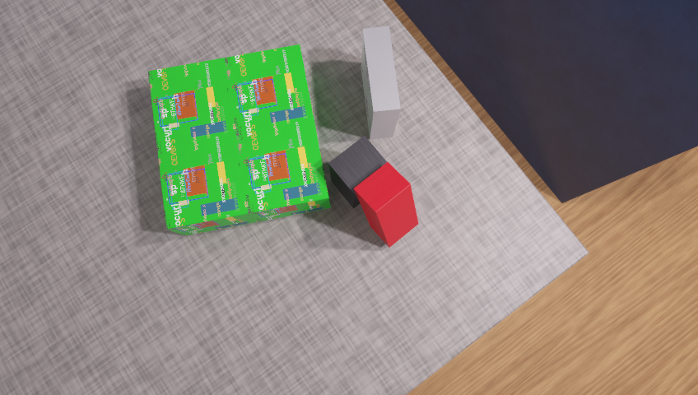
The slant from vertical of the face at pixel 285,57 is 90°.
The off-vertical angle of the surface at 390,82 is 90°.
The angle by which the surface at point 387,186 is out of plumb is 70°.
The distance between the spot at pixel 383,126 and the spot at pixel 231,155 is 7 inches.
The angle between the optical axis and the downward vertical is 12°.
